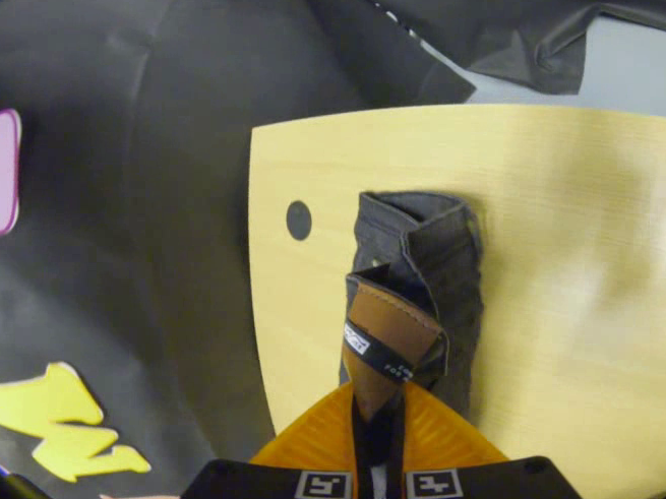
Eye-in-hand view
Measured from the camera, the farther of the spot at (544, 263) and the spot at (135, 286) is the spot at (135, 286).
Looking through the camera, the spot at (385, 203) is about 31.5cm away.
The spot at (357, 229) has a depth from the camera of 35.2cm.
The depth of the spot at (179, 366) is 48.6cm.
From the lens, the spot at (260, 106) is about 47.5cm away.
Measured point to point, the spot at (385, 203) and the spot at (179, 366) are 45.6cm apart.
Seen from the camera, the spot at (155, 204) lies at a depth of 41.3cm.
